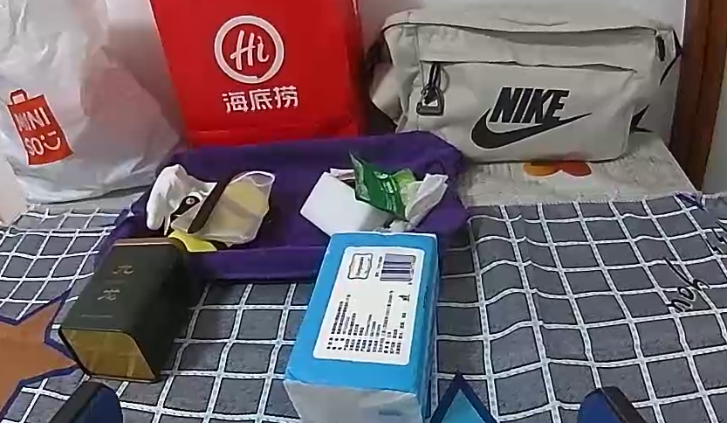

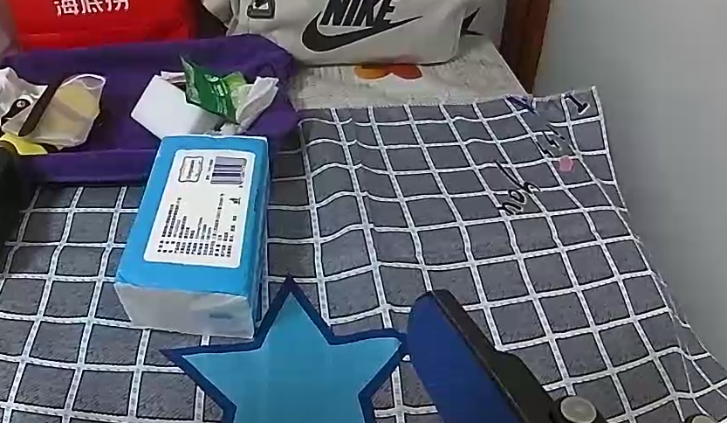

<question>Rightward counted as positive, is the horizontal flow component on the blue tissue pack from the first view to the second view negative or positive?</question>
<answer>negative</answer>
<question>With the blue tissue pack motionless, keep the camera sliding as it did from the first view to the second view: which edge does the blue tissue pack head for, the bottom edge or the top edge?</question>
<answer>the top edge</answer>
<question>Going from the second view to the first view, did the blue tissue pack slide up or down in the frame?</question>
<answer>down</answer>
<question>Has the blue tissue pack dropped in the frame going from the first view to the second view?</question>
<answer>no</answer>
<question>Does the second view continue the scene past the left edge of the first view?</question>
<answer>no</answer>
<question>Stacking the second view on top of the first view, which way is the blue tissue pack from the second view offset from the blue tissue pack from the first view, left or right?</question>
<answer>left</answer>
